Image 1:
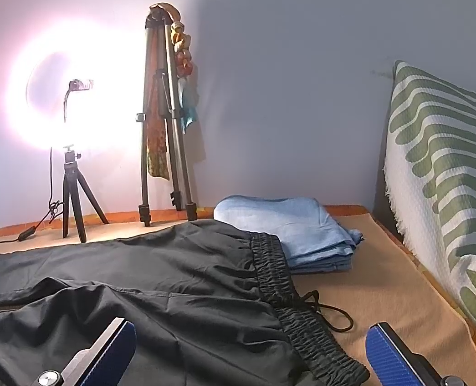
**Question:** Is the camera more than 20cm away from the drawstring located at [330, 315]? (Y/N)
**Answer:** Y.

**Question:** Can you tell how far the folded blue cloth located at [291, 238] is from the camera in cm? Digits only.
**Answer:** 46.4

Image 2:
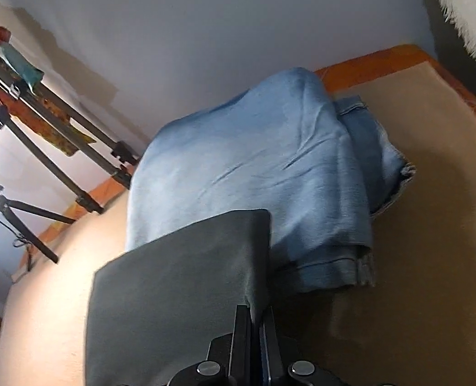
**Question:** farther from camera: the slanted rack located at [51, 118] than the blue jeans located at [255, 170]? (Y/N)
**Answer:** Y.

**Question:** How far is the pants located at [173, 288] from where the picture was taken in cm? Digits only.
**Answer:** 15.8

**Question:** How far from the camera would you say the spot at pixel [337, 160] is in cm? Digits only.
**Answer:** 16.1

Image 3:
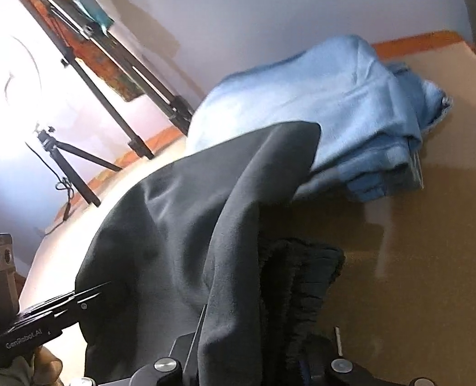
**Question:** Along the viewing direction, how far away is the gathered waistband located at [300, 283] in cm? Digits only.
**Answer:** 10.3

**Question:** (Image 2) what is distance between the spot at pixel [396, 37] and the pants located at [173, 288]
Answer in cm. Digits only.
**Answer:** 39.2

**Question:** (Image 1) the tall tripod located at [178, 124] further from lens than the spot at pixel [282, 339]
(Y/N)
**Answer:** Y.

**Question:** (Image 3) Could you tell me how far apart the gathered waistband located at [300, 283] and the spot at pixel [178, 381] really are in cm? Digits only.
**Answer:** 5.8

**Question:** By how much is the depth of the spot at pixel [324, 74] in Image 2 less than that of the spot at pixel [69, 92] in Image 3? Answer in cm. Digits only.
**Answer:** 16.8

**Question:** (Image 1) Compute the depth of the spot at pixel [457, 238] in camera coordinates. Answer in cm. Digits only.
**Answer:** 38.7

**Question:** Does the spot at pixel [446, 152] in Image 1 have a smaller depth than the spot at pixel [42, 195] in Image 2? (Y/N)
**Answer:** Y.

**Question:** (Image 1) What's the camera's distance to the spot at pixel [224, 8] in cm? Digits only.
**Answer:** 55.9

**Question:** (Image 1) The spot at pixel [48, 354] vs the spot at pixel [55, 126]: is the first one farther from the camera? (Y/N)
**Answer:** N.

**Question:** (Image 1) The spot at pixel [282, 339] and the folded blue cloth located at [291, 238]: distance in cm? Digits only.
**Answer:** 20.2

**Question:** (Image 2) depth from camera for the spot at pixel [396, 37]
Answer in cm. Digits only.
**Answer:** 29.5

